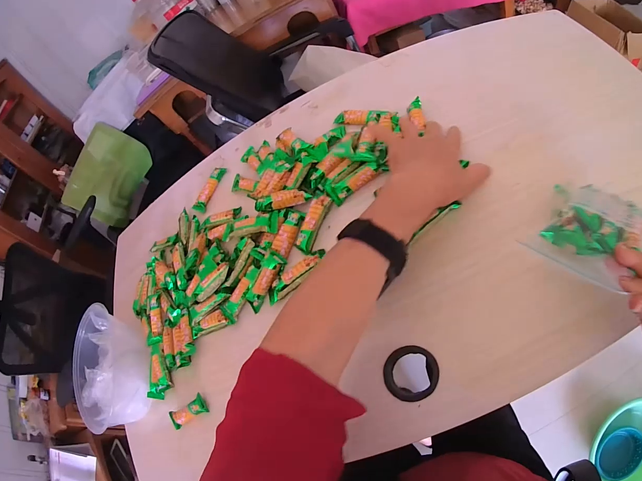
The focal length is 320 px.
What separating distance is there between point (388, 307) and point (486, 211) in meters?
0.160

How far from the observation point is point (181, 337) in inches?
17.79

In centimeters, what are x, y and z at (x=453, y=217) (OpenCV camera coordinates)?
(15.1, -2.8, 34.7)

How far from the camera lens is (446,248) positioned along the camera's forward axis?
33.8 centimetres

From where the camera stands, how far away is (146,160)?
1457mm

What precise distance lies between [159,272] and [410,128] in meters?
0.465

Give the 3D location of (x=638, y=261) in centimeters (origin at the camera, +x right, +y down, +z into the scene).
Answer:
(25.4, 1.1, 16.4)

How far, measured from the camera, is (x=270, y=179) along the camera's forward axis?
1.542 ft

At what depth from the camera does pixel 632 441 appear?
0.460 m

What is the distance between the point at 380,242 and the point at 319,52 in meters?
0.826

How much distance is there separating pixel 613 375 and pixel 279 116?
3.445 feet

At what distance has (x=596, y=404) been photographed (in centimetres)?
57.1

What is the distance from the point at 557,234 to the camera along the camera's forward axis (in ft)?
0.808

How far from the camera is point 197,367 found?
44.6 centimetres

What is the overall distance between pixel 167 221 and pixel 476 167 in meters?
0.591

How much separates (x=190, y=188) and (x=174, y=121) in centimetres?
67.8

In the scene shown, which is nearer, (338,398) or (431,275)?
(338,398)

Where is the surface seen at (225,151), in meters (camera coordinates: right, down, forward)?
(-0.203, -0.181, 0.620)

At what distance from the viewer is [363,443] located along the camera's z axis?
0.303 metres
